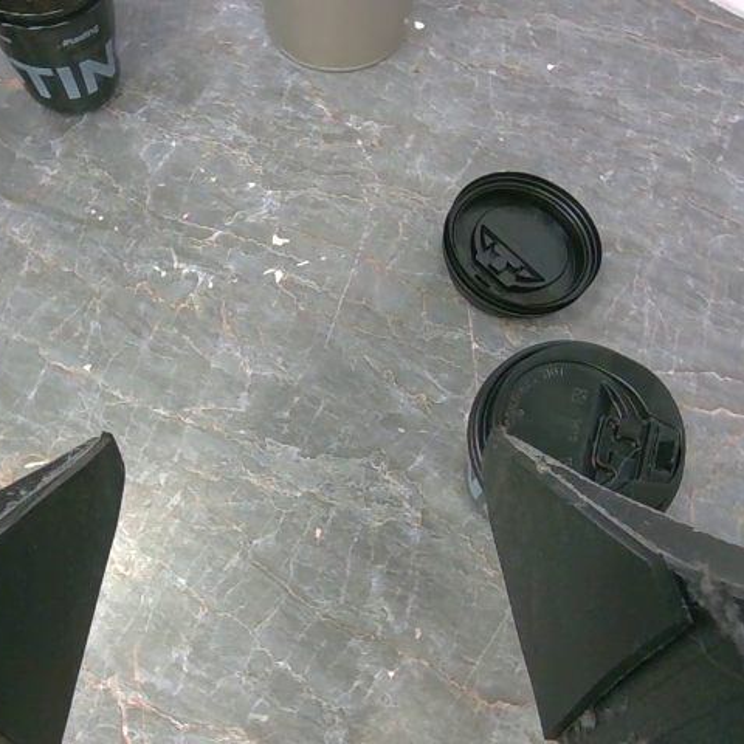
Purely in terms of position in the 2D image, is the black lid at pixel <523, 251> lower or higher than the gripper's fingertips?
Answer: higher
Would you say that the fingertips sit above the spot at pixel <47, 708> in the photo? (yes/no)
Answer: yes
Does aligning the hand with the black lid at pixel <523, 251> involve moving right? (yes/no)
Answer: yes
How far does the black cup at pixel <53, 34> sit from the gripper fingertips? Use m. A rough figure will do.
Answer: 0.34 meters
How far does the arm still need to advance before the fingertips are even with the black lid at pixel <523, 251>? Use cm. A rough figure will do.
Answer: 23 centimeters
